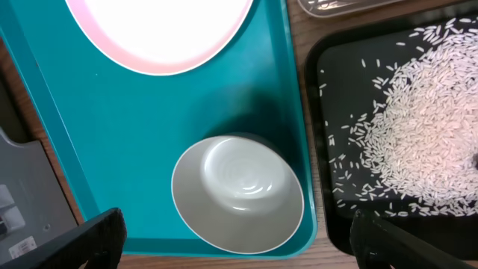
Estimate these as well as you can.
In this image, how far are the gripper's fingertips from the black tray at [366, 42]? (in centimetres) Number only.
17.6
